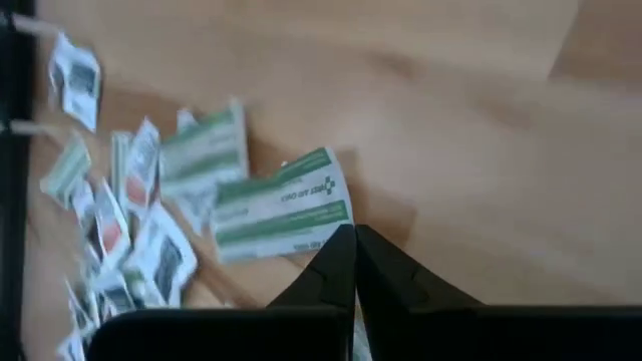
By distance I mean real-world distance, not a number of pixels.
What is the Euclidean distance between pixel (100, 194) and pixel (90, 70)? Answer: Around 3.7 in
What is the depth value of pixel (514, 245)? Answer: Around 3.4 in
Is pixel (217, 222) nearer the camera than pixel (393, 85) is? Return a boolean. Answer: False
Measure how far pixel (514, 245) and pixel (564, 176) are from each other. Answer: Around 0.8 in
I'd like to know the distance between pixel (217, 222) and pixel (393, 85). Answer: Around 4.2 in
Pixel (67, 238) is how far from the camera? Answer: Around 12.0 in
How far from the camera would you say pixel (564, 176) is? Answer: Around 3.1 in
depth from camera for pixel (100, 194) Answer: Around 9.7 in
